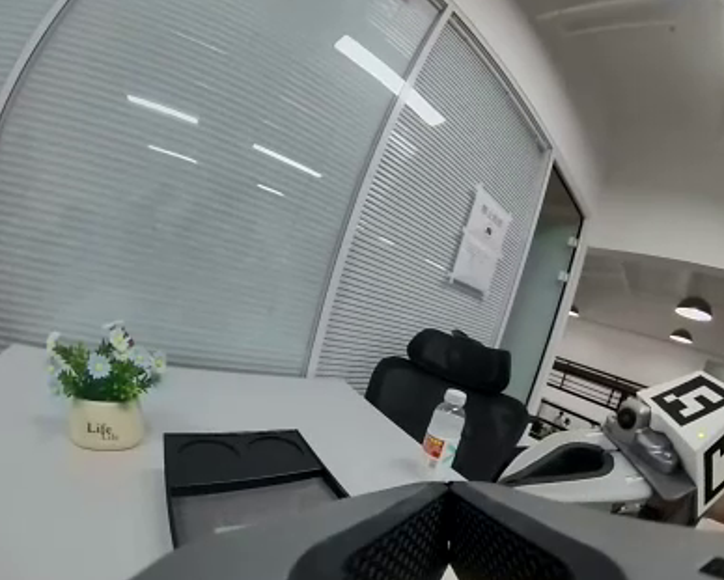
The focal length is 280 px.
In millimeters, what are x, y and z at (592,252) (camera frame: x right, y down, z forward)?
(2134, -453, 2108)

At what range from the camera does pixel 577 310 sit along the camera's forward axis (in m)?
4.18

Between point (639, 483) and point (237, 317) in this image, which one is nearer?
point (639, 483)

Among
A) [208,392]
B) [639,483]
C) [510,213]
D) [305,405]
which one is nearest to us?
[639,483]

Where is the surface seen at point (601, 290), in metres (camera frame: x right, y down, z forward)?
(4.300, -0.170, 3.944)

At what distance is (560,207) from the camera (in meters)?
2.04

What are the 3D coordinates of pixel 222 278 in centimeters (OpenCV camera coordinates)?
(-40.4, -4.0, 83.6)

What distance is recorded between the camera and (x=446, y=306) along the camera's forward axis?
1288mm

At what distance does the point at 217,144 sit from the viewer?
0.78m

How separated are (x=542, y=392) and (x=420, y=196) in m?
2.14

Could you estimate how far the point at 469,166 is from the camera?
123.9cm

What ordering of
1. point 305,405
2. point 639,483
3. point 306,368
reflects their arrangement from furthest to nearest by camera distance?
point 306,368, point 305,405, point 639,483

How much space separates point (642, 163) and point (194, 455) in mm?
3519

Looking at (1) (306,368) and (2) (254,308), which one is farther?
(1) (306,368)

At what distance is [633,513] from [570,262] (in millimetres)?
2627

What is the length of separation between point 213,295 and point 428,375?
2.305 feet

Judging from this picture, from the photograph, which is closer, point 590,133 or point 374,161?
point 374,161

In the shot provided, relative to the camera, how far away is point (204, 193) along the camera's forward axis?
782 millimetres

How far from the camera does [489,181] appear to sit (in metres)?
1.32

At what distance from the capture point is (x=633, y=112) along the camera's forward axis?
1773mm

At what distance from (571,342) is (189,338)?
5.82m

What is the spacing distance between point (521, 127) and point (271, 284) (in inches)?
62.21

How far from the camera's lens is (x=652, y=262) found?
1.65m
